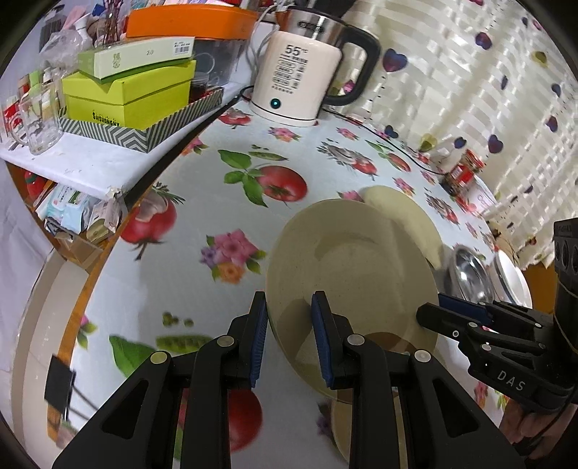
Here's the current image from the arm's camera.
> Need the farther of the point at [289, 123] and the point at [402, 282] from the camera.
From the camera's viewpoint, the farther of the point at [289, 123] and the point at [402, 282] is the point at [289, 123].
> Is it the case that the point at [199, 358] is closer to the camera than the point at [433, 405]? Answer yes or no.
no
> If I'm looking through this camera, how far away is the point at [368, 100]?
From the viewpoint of this photo, the point at [368, 100] is 0.460 m away.
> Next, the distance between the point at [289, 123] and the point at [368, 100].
The actual distance between the point at [289, 123] and the point at [368, 100] is close to 0.264 m.
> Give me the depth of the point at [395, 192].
Relative to the camera, the point at [395, 192] sits at a depth of 0.322 m.
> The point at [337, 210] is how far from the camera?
The distance from the camera to the point at [337, 210] is 0.160 m.
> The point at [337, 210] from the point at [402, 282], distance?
Going straight from the point at [337, 210] to the point at [402, 282] covers 0.082 m.
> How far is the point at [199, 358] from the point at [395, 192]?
The point at [199, 358] and the point at [395, 192] are 0.350 m apart.
